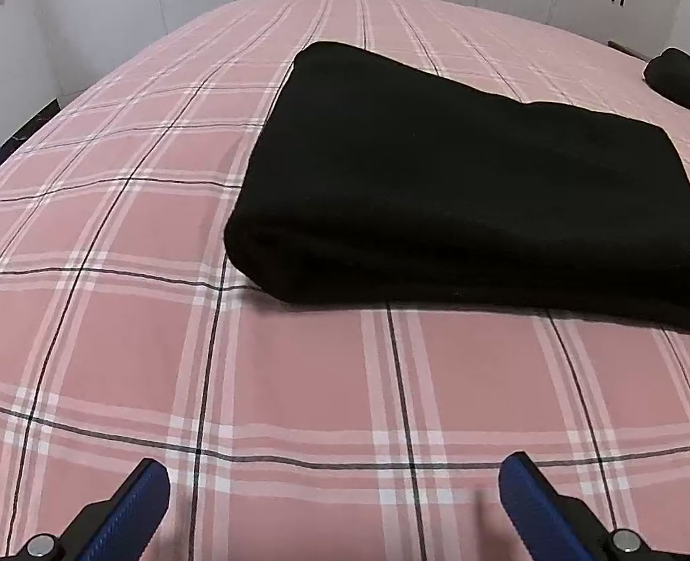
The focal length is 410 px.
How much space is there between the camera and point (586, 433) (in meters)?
0.142

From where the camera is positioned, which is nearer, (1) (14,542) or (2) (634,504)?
(1) (14,542)

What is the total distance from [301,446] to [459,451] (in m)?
0.059

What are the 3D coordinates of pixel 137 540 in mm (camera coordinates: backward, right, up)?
(-79, -53, -64)

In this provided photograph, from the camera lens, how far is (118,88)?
1.396ft

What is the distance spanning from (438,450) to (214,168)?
22.2 centimetres

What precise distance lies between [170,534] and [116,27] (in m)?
2.384

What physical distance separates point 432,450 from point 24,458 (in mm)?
167

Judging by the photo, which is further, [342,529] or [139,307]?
[139,307]

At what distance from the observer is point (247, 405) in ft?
0.481

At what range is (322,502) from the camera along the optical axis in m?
0.123

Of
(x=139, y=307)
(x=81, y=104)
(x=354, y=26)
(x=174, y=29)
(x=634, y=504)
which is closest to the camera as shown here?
(x=634, y=504)

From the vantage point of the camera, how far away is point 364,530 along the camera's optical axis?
0.383 ft

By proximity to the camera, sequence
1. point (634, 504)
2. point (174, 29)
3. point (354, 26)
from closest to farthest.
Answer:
point (634, 504) < point (354, 26) < point (174, 29)

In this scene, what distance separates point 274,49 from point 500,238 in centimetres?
48.0

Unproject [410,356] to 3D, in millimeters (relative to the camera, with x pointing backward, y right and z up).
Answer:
(-166, 27, -31)

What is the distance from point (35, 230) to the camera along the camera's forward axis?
0.707 feet

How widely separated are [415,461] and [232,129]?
282 mm

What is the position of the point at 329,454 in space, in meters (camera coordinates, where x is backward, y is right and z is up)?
(-0.135, -0.005, -0.061)

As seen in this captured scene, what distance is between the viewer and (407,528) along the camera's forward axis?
0.385ft

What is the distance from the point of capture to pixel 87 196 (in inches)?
9.41

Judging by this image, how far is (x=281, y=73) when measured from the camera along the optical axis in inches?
16.42
